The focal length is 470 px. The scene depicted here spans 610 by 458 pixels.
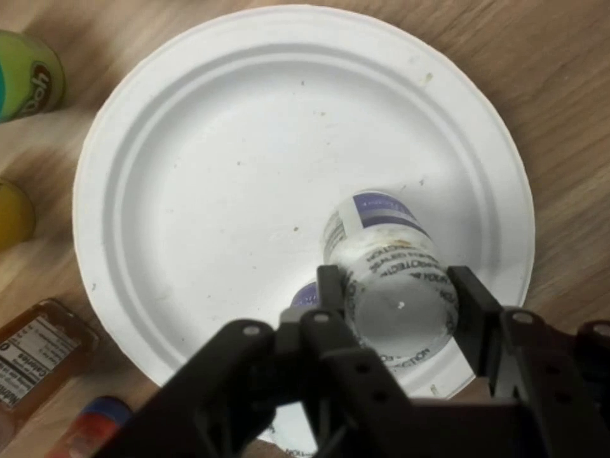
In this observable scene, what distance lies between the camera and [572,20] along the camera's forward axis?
193mm

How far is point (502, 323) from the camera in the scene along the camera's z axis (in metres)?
0.124

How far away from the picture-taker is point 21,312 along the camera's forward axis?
28.2cm

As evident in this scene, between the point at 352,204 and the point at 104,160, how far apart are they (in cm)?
11.6

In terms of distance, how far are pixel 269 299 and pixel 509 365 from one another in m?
0.156

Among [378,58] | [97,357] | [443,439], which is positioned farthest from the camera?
[97,357]

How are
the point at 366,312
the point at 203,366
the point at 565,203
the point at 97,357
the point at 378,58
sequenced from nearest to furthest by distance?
the point at 203,366, the point at 366,312, the point at 378,58, the point at 565,203, the point at 97,357

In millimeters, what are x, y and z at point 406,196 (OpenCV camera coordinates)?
(48, -15, 221)

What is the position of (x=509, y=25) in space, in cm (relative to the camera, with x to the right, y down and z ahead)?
(8.7, -8.6, 19.7)

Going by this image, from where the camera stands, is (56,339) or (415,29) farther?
(56,339)

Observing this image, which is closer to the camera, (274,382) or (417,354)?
(274,382)

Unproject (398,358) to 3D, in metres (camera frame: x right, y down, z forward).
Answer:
(0.031, 0.043, 0.155)

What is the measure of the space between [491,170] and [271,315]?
0.132 m

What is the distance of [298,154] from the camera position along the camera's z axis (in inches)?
8.82

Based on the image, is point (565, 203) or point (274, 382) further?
point (565, 203)

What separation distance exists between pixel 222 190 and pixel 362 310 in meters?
0.111

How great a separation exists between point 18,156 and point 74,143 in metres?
0.034

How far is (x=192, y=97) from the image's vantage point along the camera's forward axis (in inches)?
8.35

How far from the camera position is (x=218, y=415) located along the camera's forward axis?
0.095 m

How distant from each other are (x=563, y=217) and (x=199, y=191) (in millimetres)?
176

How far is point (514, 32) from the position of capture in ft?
0.648

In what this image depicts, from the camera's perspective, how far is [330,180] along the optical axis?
0.741ft

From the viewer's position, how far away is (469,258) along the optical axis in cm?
21.9
